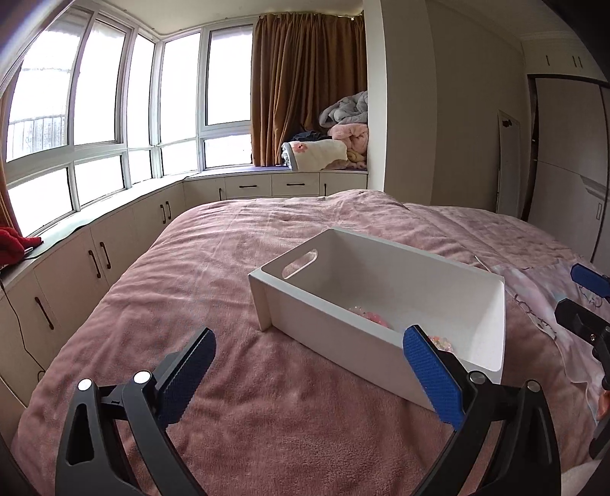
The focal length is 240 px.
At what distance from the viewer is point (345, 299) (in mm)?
381

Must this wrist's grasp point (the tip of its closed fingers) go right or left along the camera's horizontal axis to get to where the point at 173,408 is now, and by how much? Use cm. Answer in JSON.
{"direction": "left", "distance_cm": 4.7}

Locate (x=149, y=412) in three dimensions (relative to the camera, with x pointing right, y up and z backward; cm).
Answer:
(-4.5, -4.3, -4.6)

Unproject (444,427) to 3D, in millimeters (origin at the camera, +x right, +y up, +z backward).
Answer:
(147, -176, -173)

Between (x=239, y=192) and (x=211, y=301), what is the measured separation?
1.477m

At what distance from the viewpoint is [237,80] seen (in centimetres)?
170.4

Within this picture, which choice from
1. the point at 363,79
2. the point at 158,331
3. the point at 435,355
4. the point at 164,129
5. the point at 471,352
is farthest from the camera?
the point at 164,129

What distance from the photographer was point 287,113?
173.7 cm

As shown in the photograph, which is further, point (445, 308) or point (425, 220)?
point (425, 220)

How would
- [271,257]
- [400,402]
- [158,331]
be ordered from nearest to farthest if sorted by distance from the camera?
1. [400,402]
2. [158,331]
3. [271,257]

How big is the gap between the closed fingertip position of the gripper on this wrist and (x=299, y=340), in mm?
184

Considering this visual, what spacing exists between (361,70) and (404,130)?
107.5cm

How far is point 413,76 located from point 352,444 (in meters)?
1.744

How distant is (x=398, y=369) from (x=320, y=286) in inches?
8.78

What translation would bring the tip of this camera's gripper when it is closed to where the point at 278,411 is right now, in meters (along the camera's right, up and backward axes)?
(-0.030, -0.122, -0.081)

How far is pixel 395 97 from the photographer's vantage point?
111.3 cm

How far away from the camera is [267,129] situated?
72.54 inches

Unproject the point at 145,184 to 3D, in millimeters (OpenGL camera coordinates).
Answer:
(-1358, 657, -1534)

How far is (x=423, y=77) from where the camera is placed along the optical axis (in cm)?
102.5

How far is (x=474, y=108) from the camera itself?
1196 mm

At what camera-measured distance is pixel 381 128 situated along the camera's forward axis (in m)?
1.299

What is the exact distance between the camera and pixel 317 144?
1550 mm

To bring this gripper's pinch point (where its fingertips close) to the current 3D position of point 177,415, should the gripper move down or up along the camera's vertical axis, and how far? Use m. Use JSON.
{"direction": "down", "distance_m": 0.020}

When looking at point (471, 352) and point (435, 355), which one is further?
point (471, 352)

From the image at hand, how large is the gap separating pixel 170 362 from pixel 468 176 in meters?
2.064

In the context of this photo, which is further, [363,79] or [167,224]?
[363,79]

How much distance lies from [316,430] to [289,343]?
0.128m
